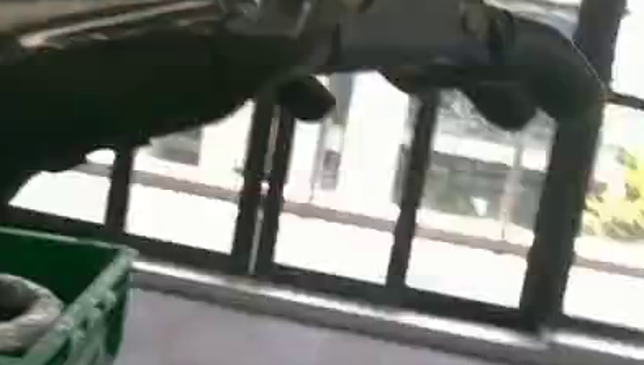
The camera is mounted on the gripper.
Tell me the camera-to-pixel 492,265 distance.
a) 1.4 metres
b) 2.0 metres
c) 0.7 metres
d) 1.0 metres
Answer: b
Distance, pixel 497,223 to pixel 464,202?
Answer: 0.1 metres
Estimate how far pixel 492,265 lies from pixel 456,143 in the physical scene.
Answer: 0.4 metres
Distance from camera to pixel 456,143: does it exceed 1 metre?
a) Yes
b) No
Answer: a
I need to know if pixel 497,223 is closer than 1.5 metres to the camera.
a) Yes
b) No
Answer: b
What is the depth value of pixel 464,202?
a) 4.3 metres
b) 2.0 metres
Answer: b
